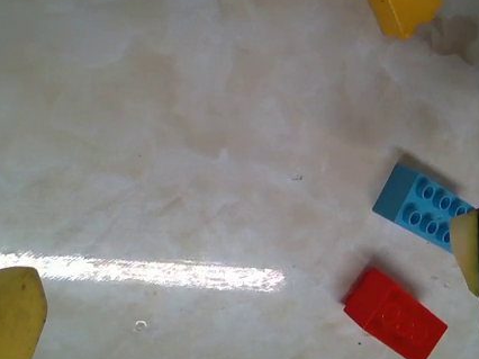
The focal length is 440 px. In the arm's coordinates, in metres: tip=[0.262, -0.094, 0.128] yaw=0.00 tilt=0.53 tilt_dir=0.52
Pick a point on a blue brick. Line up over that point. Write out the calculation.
Blue brick: at (412, 200)
Where the gripper would land: (144, 161)
Offset right in the picture ≈ 0.141 m
Offset up in the picture ≈ -0.035 m
Picture right, in the arm's axes = (cos(yaw), sin(yaw)) = (cos(0.00), sin(0.00)) = (1.000, 0.000)
Picture up, in the arm's axes = (-sin(yaw), cos(yaw)) = (0.000, 1.000)
Move = offset right × picture right + offset up × picture up = 0.141 × (1.000, 0.000) + (-0.035) × (0.000, 1.000) = (0.141, -0.035) m
Goal = tip + move = (0.262, -0.094) + (0.141, -0.035) = (0.403, -0.129) m
Length of the move = √(0.141² + (-0.035)²) = 0.145 m
Lined up already (within 0.02 m)? 0.145 ≥ 0.02, so no
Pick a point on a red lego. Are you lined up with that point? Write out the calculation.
Red lego: at (385, 311)
Where the gripper would land: (144, 161)
Offset right in the picture ≈ 0.125 m
Offset up in the picture ≈ -0.098 m
Picture right, in the arm's axes = (cos(yaw), sin(yaw)) = (cos(0.00), sin(0.00)) = (1.000, 0.000)
Picture up, in the arm's axes = (-sin(yaw), cos(yaw)) = (0.000, 1.000)
Move = offset right × picture right + offset up × picture up = 0.125 × (1.000, 0.000) + (-0.098) × (0.000, 1.000) = (0.125, -0.098) m
Goal = tip + move = (0.262, -0.094) + (0.125, -0.098) = (0.387, -0.192) m
Length of the move = √(0.125² + (-0.098)²) = 0.159 m
Lined up (within 0.02 m)? 0.159 ≥ 0.02, so no
